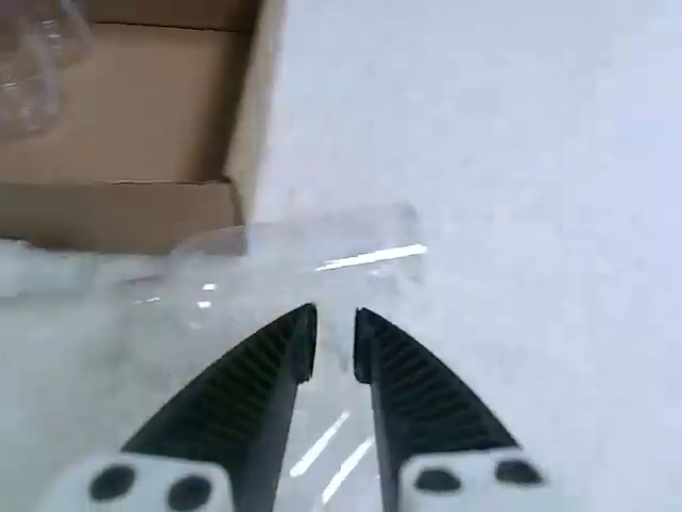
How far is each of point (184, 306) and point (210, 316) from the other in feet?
0.041

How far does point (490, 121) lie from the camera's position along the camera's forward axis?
0.309m

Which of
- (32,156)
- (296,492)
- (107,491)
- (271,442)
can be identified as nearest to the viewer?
(107,491)

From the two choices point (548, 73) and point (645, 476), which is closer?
point (645, 476)

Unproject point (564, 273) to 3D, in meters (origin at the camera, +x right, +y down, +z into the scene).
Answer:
(0.111, 0.009, 0.249)

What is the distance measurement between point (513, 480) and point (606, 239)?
22.4cm

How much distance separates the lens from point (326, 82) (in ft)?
1.025

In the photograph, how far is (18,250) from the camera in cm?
20.9

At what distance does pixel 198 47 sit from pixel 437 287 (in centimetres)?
21.3

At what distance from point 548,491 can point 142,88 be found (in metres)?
0.299

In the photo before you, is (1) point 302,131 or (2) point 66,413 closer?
(2) point 66,413

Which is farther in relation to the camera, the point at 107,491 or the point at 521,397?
the point at 521,397

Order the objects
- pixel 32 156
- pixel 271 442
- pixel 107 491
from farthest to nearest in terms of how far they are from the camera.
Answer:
pixel 32 156
pixel 271 442
pixel 107 491

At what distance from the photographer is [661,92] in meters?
0.340

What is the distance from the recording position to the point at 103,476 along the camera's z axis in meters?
0.073

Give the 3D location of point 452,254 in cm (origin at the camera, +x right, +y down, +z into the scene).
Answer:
(5.3, -0.1, 24.8)

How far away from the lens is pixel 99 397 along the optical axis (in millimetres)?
192

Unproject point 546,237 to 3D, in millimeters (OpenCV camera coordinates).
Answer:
(106, -10, 261)

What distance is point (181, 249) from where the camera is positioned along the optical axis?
0.220 meters

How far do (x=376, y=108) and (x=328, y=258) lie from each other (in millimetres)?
120

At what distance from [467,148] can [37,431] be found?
0.257 m

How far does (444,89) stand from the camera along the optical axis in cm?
32.2

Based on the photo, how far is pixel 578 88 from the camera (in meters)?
0.334
